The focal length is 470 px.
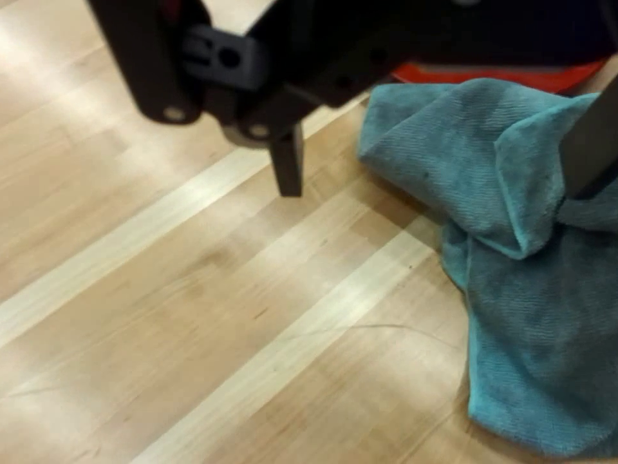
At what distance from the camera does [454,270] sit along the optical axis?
23.7 centimetres

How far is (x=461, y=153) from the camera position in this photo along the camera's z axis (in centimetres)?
22.2

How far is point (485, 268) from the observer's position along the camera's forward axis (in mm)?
221

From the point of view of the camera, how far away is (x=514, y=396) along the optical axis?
20.8 centimetres

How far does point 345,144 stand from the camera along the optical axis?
0.27m

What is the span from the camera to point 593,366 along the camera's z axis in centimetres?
20.1

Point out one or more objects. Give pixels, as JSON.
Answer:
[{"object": "crumpled teal cloth", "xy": [565, 336]}, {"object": "plate", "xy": [546, 81]}]

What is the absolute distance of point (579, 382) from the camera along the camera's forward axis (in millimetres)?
202

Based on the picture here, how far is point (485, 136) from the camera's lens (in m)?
0.22
